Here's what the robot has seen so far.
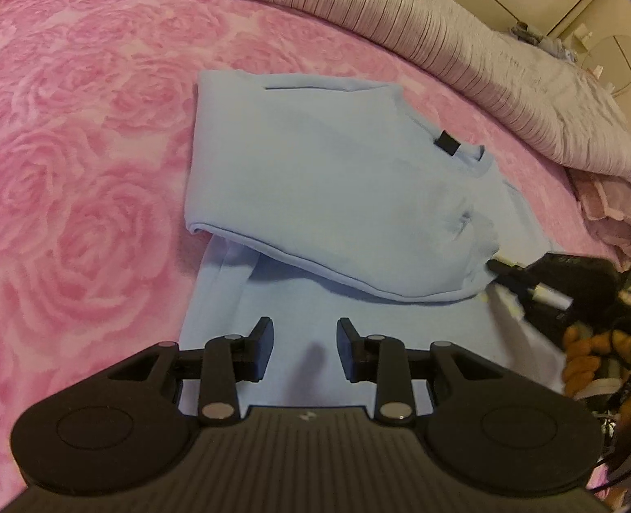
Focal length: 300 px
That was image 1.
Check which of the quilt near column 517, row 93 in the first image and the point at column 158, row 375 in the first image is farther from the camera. The quilt near column 517, row 93 in the first image.
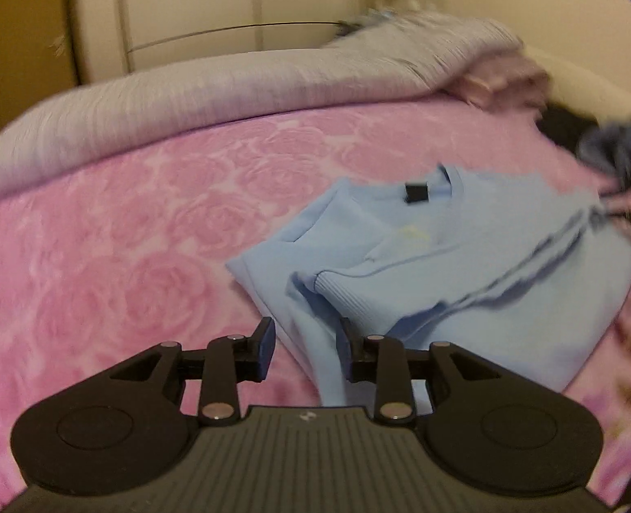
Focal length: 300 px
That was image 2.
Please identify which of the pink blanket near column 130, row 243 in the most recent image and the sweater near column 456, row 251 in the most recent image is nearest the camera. The sweater.
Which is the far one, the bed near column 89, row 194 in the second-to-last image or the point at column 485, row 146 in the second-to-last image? The point at column 485, row 146 in the second-to-last image.
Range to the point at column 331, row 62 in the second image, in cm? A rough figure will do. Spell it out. Sixty-six centimetres.
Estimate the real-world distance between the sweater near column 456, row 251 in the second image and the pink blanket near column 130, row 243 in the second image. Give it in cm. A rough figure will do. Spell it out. Thirty-four centimetres.
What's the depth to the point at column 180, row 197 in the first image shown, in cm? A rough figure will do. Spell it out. Nineteen centimetres.
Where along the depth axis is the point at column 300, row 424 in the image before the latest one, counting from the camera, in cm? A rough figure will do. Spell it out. Six centimetres.
